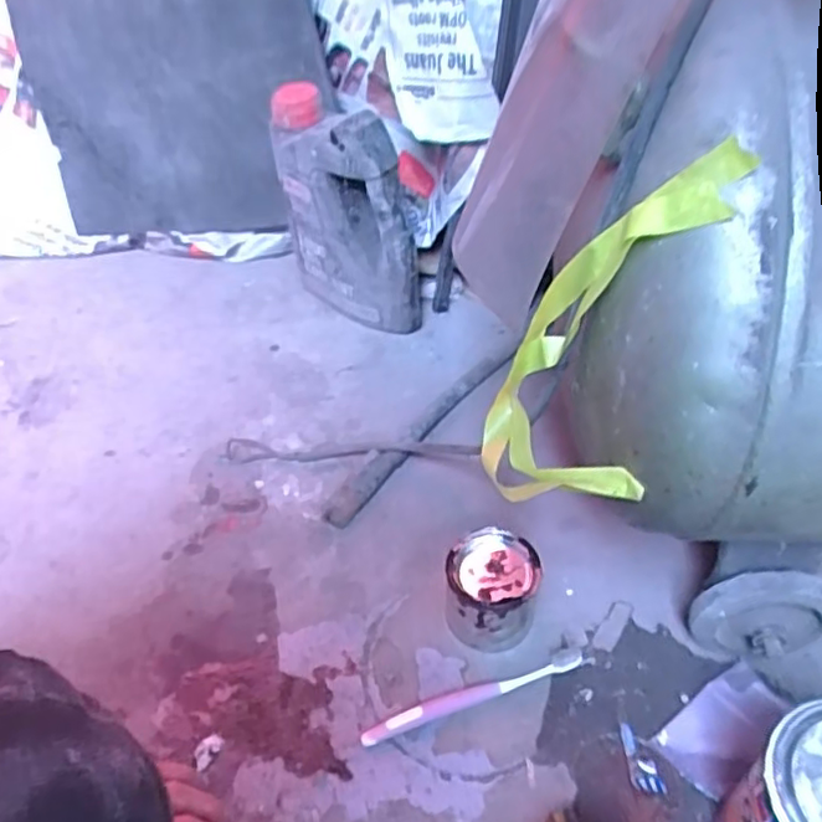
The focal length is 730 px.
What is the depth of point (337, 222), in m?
0.774
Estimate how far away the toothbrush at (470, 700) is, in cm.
56.7
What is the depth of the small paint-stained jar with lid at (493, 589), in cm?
58.9
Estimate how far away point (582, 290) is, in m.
0.373
